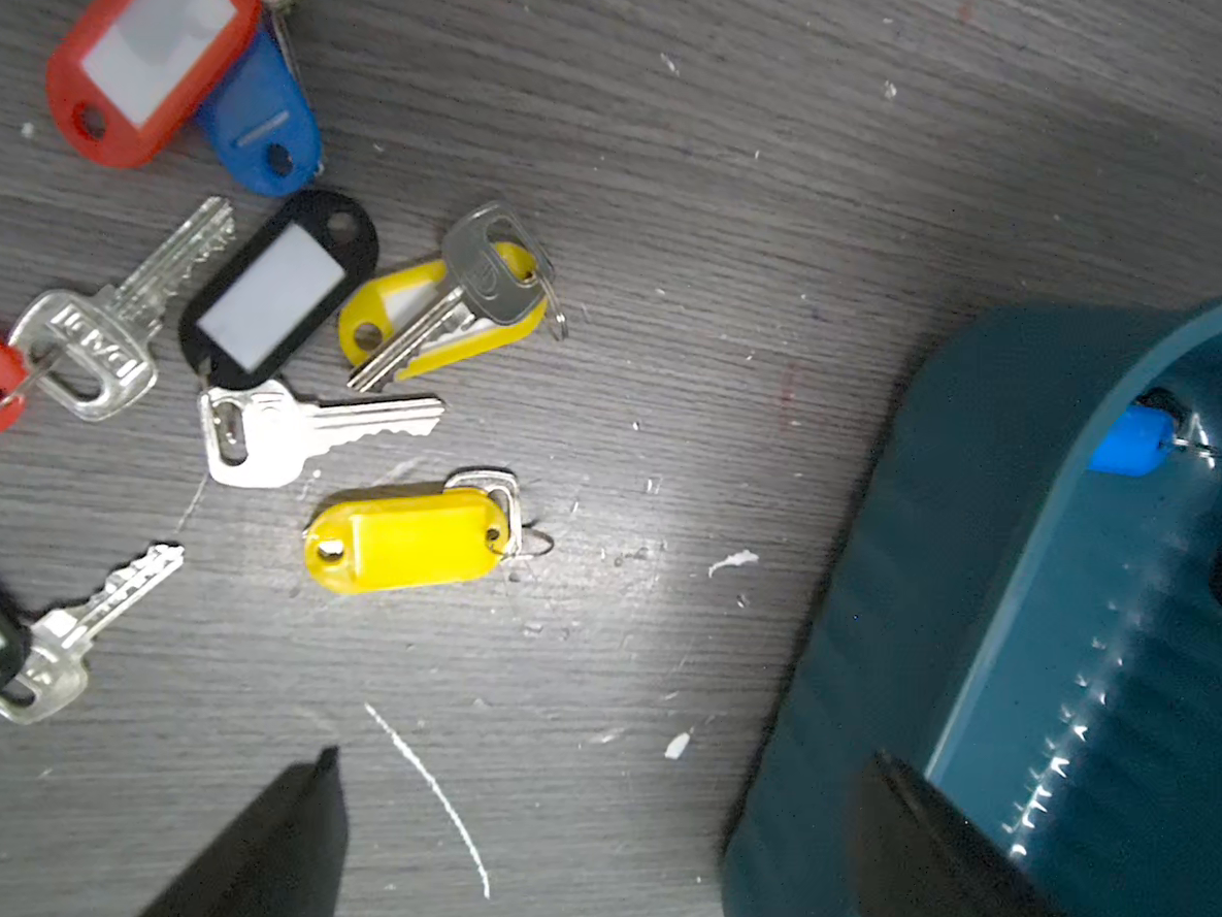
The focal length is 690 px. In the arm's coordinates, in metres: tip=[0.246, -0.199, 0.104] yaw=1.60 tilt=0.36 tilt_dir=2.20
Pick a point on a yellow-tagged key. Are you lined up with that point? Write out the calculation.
Yellow-tagged key: pixel (403, 542)
Where the gripper would land: (479, 537)
Gap right in the picture ≈ -0.019 m
Gap up in the picture ≈ 0.002 m
Picture right, in the arm's axes = (cos(yaw), sin(yaw)) = (cos(1.60), sin(1.60)) = (-0.029, 1.000)
Picture up, in the arm's axes = (-sin(yaw), cos(yaw)) = (-1.000, -0.029)
Move = gap right * picture right + gap up * picture up = -0.019 * (-0.029, 1.000) + 0.002 * (-1.000, -0.029) = (-0.001, -0.019) m
New position = tip + move = (0.246, -0.199) + (-0.001, -0.019) = (0.245, -0.218) m
Length of the move = sqrt((-0.001)^2 + (-0.019)^2) = 0.019 m
Lined up (within 0.02 m)? 0.019 < 0.02, so yes
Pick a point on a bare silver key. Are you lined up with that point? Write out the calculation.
Bare silver key: pixel (266, 433)
Where the gripper would land: (479, 537)
Gap right in the picture ≈ -0.047 m
Gap up in the picture ≈ 0.029 m
Picture right, in the arm's axes = (cos(yaw), sin(yaw)) = (cos(1.60), sin(1.60)) = (-0.029, 1.000)
Picture up, in the arm's axes = (-sin(yaw), cos(yaw)) = (-1.000, -0.029)
Move = gap right * picture right + gap up * picture up = -0.047 * (-0.029, 1.000) + 0.029 * (-1.000, -0.029) = (-0.028, -0.048) m
New position = tip + move = (0.246, -0.199) + (-0.028, -0.048) = (0.218, -0.247) m
Length of the move = sqrt((-0.028)^2 + (-0.048)^2) = 0.056 m
Lined up (within 0.02 m)? 0.056 >= 0.02, so no
